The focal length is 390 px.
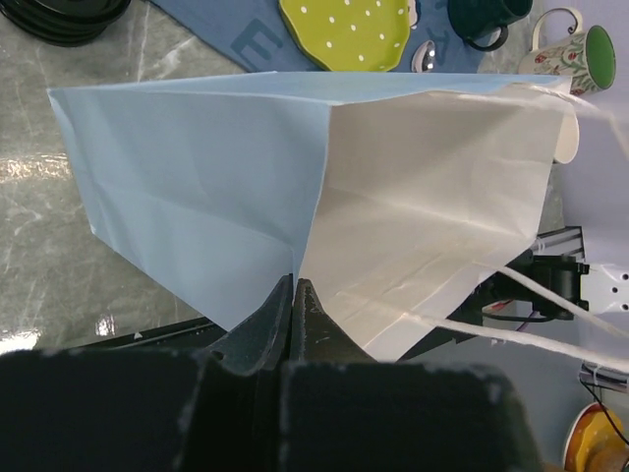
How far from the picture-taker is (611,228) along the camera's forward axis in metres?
0.730

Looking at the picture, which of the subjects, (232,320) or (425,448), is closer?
(425,448)

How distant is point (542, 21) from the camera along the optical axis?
0.669 metres

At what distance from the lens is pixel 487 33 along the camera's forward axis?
0.579 meters

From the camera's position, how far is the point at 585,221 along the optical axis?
2.520 feet

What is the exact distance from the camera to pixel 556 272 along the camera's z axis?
51.5 cm

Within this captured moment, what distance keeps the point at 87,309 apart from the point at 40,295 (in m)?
0.038

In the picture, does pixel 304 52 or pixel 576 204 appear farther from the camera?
pixel 576 204

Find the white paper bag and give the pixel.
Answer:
(414, 197)

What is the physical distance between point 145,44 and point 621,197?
0.818m

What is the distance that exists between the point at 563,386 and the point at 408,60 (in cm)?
67.2

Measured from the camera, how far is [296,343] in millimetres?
83

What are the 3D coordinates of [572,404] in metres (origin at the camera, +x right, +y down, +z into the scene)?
(0.511, 0.327, 0.749)

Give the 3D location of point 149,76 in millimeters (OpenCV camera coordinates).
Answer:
(-159, -158, 371)

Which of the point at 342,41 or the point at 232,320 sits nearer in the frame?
the point at 232,320

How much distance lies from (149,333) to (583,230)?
2.705ft

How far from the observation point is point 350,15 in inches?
18.87

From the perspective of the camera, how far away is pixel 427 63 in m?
0.539
